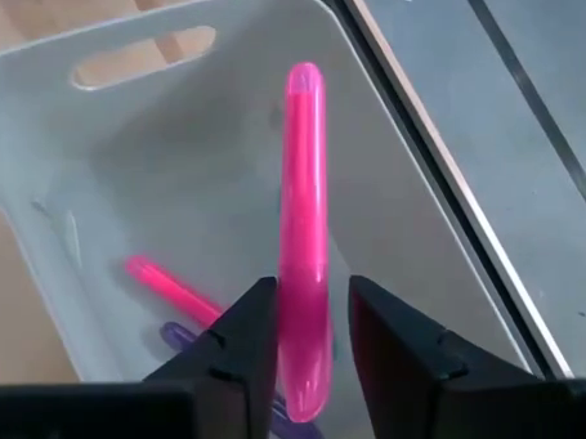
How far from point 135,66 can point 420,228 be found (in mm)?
163

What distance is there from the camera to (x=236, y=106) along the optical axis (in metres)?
0.209

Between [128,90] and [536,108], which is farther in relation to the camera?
[536,108]

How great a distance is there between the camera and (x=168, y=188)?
20.3 centimetres

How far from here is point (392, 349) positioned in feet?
0.243

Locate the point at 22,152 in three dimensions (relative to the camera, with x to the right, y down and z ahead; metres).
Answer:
(-0.100, -0.025, 0.149)

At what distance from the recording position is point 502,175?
4.250 ft

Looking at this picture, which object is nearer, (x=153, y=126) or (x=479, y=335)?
(x=479, y=335)

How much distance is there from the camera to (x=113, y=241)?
0.621 feet

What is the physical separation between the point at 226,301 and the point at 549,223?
138.2cm

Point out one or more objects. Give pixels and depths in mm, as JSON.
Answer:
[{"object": "pale bin", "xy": [115, 157], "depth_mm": 197}, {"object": "pink marker", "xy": [303, 234], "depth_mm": 108}]

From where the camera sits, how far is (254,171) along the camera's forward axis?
0.714 ft

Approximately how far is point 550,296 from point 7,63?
142.1 cm

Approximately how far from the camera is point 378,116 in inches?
6.56

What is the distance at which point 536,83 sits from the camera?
4.618ft

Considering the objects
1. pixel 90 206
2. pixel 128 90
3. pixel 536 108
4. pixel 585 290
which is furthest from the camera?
pixel 536 108

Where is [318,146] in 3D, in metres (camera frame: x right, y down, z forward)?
(0.007, -0.020, 0.112)

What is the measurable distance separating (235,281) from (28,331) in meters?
0.091
